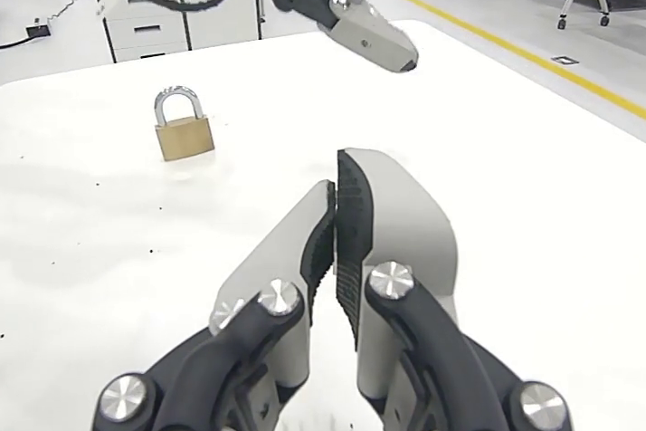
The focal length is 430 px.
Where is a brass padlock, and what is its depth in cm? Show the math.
Position in the image: (188, 135)
Edges: (156, 128), (205, 116)
Size in pixels = √((205 − 156)² + (128 − 116)²) = 50 px
Real size ≈ 4.3 cm
Distance from the camera = focal length × real size ÷ size in pixels = 430 × 4.3 ÷ 50 = 37.0 cm
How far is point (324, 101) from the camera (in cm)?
45.5
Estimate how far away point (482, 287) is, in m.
0.249
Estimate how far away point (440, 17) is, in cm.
320.0
